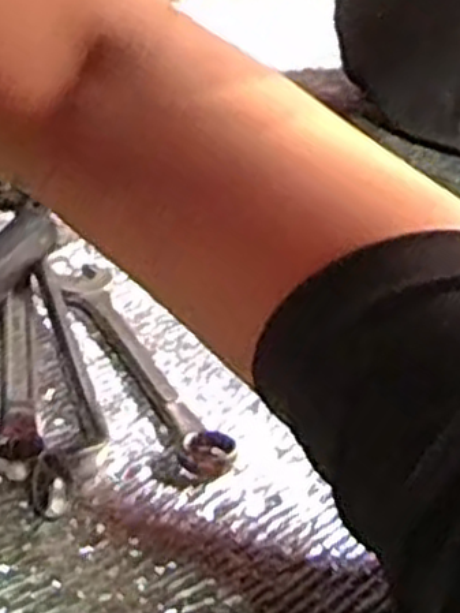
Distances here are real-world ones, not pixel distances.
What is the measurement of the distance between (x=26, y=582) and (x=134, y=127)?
138 millimetres

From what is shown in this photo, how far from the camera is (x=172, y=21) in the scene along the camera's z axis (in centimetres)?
30.7

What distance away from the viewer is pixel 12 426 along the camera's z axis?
0.34 m

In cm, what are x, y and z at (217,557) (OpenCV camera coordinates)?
(-0.4, 8.2, 31.7)

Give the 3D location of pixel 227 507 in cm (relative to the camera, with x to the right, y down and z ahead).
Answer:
(-0.1, 7.0, 33.9)

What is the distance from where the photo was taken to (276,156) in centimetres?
26.8

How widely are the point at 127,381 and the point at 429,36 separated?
41.0cm

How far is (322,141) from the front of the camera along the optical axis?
276 mm

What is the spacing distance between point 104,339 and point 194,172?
163 millimetres

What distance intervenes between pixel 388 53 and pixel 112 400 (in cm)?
42.7

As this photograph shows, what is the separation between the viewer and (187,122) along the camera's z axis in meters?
0.27

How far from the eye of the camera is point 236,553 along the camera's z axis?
1.046 feet

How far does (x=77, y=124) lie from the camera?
0.28 metres

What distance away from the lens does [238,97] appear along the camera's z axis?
0.917 ft

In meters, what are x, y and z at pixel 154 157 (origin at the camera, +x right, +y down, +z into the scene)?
(-0.021, -0.041, 0.274)

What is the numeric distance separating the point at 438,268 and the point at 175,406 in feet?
0.52

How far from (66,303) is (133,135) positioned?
0.17 meters

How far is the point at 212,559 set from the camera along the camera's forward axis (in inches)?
12.41
